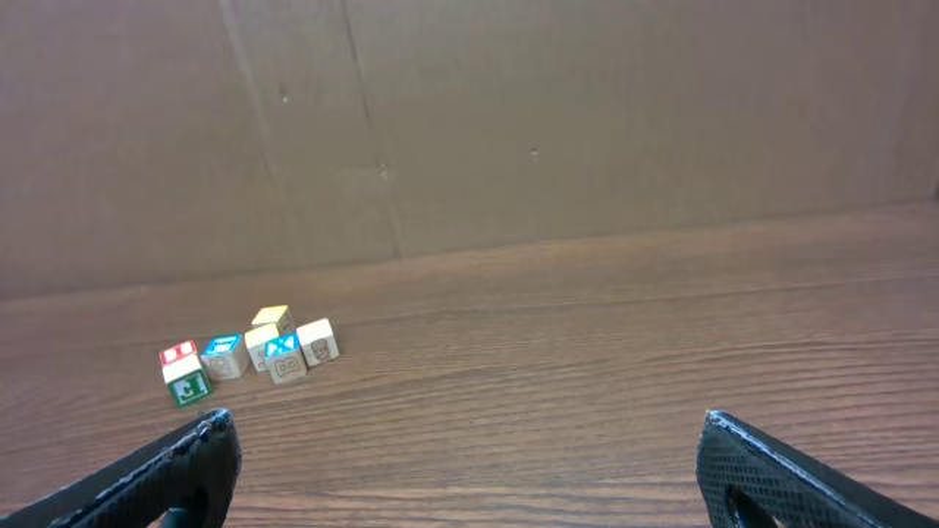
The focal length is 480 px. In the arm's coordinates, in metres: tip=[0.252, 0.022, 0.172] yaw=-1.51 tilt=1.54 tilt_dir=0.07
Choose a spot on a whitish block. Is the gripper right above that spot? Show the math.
Whitish block: pixel (226, 351)
Where the gripper would land: below the image
Gap right in the image ≈ -0.252 m
Gap up in the image ≈ 0.286 m
Image right, in the arm's axes = (cos(yaw), sin(yaw)) = (cos(-1.51), sin(-1.51)) = (0.061, -0.998)
Image up, in the arm's axes = (-sin(yaw), cos(yaw)) = (0.998, 0.061)
Move = gap right * image right + gap up * image up = -0.252 * (0.061, -0.998) + 0.286 * (0.998, 0.061) = (0.270, 0.269) m
Target = tip + move = (0.252, 0.022) + (0.270, 0.269) = (0.522, 0.291) m
Distance to move = sqrt(0.270^2 + 0.269^2) = 0.381 m
Lined up (within 0.02 m)? 0.381 >= 0.02, so no
